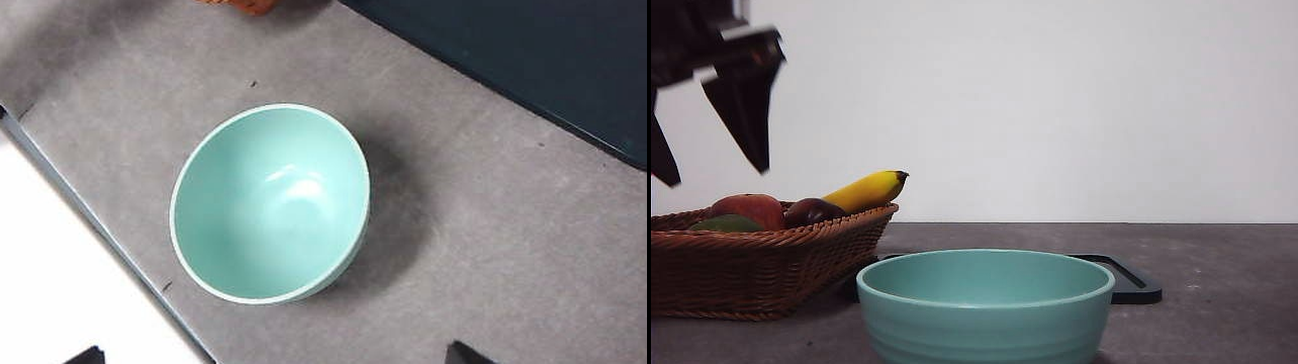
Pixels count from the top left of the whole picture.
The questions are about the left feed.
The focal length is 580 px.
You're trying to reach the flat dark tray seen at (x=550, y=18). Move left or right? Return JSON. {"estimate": "right"}
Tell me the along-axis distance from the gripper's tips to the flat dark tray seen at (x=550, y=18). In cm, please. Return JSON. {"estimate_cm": 27.3}
